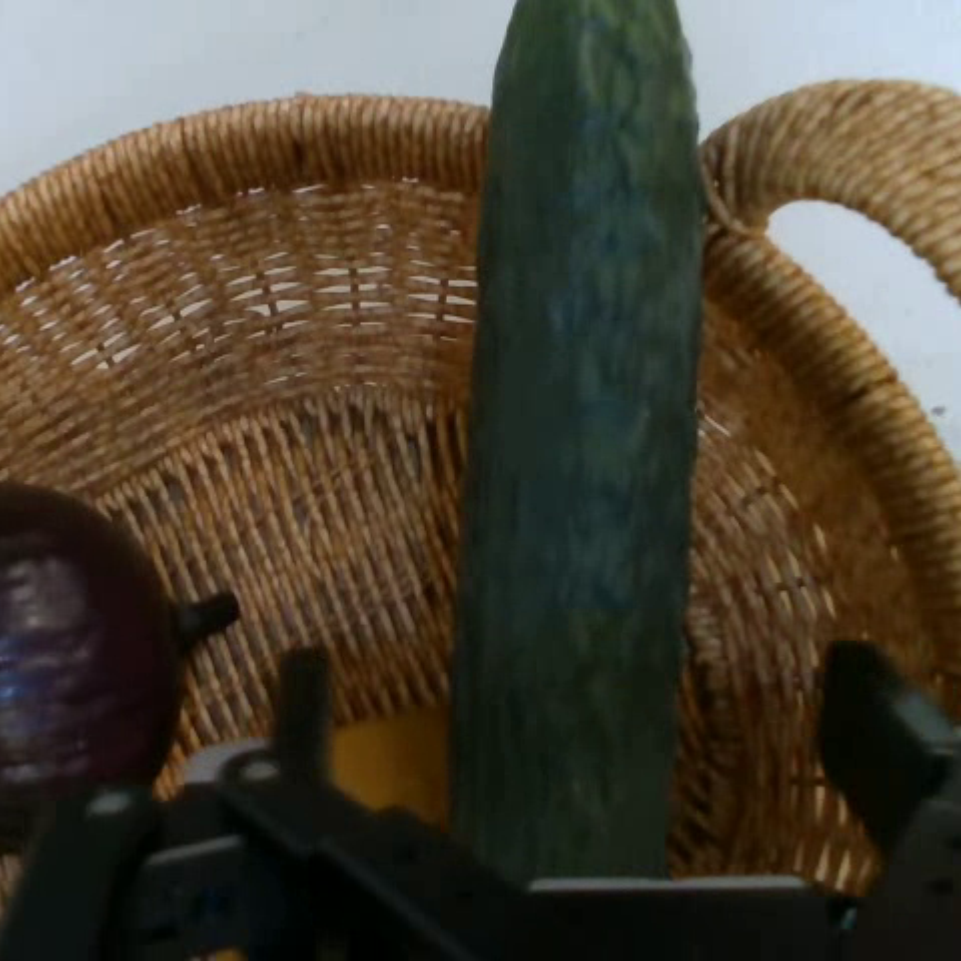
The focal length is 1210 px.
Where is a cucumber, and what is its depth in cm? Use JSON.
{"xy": [581, 409], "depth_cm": 19.3}
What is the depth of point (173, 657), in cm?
27.1
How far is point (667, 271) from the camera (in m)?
0.197
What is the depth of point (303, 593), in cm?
30.5
